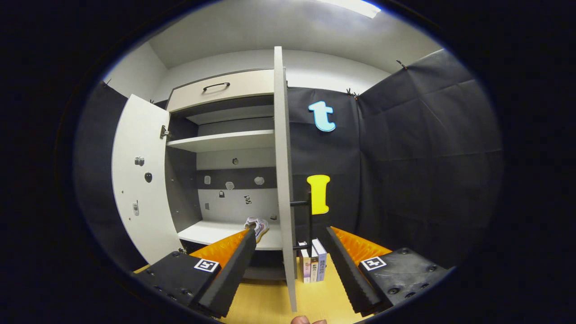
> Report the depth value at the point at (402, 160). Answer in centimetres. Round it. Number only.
66
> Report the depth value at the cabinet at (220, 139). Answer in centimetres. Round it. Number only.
49
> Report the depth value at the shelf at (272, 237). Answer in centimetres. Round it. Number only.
51
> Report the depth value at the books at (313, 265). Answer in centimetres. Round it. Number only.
48
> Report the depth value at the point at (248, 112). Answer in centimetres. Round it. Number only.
64
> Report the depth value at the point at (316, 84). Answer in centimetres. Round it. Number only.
112
